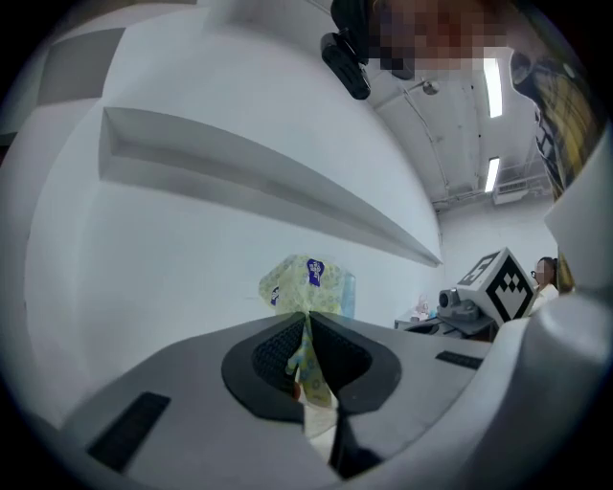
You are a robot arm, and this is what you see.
From where the picture was taken, point <410, 126> is about 130.2 cm away.
From where the picture was taken, point <409, 279> is about 136.7 cm away.
From where the picture was taken, point <407, 235> is about 103.2 cm away.
